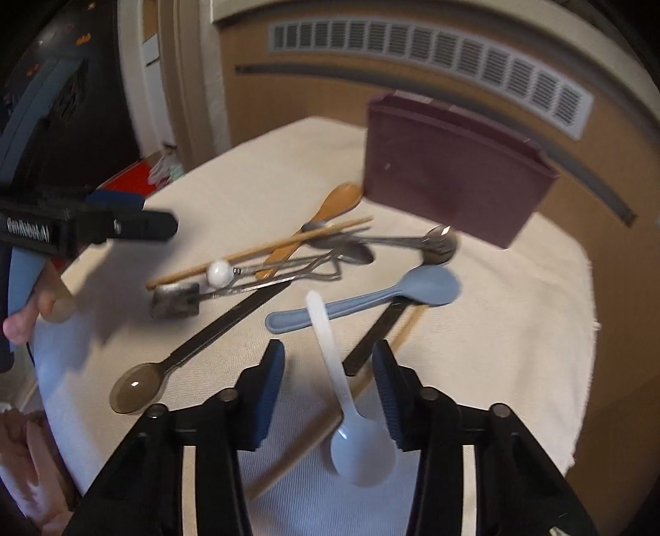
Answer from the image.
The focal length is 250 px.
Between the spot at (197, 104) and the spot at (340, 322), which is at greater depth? spot at (197, 104)
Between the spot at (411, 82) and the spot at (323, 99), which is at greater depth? spot at (323, 99)
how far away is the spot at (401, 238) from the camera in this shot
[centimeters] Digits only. 21.6
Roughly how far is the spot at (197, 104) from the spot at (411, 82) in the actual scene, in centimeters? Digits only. 54.1
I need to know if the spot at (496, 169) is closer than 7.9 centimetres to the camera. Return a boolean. False
